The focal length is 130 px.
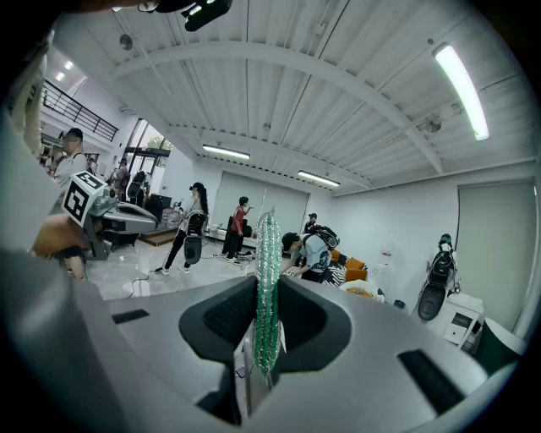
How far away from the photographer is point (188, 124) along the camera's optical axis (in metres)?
2.272

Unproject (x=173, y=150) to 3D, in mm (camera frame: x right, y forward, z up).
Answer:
(-4051, 4201, 2657)

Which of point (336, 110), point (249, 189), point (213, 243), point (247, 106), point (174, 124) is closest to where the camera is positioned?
point (336, 110)

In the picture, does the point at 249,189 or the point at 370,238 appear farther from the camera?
the point at 249,189

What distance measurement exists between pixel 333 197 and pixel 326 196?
1.039 ft

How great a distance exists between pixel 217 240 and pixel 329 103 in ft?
15.817

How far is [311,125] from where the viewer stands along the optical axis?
71.82 inches

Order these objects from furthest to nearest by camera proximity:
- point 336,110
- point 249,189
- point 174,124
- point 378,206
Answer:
point 249,189
point 378,206
point 174,124
point 336,110

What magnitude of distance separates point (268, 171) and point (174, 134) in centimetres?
327.2

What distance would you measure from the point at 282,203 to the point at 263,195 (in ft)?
2.695

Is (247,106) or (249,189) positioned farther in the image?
(249,189)

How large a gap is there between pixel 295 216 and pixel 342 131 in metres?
3.652

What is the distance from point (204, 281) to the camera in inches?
76.22

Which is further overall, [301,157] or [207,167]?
[207,167]

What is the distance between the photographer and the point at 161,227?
3142 millimetres

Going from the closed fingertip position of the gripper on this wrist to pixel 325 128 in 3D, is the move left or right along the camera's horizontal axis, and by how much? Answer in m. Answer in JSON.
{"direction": "right", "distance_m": 0.927}

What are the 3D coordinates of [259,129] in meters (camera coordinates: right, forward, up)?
(-0.222, 2.268, 1.683)

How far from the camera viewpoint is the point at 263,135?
2.456 m

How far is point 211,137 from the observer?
101.17 inches

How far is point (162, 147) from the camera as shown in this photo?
4.404 metres

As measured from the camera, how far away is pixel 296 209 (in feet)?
16.553

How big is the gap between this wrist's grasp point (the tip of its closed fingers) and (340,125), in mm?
2360

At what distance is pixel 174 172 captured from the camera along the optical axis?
4.246 metres

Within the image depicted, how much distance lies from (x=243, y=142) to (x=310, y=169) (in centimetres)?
212.7

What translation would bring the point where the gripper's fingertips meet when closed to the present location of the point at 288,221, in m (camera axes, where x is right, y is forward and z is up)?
(0.713, 4.925, -0.239)

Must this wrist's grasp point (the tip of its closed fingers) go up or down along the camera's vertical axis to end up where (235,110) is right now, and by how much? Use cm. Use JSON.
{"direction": "up", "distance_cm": 183.8}

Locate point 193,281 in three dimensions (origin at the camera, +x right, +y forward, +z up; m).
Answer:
(-1.326, 1.818, -1.148)
